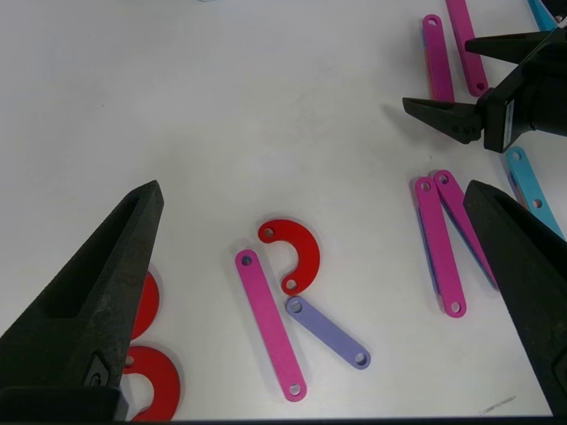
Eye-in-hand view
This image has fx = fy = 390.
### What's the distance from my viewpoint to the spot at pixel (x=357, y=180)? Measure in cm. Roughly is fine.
About 37 centimetres from the camera.

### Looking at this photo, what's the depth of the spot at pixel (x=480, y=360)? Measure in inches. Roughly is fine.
I'd estimate 14 inches.

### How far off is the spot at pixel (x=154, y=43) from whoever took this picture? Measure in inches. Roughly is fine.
Maybe 15 inches.

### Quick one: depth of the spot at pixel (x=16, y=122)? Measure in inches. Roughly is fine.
It's roughly 14 inches from the lens.

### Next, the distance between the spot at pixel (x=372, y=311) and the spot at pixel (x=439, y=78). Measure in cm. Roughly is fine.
Straight line: 24 centimetres.

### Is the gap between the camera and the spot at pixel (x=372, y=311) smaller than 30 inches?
Yes

